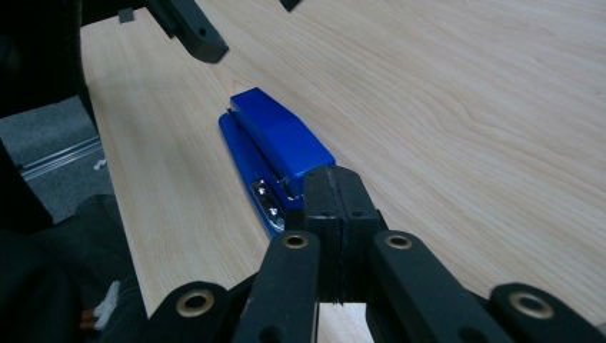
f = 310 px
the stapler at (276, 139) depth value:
16.1 centimetres
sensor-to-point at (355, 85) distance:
27.4 centimetres
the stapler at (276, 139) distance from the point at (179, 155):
11.1 centimetres
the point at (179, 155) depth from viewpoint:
23.7 centimetres
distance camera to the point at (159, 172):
22.7 centimetres
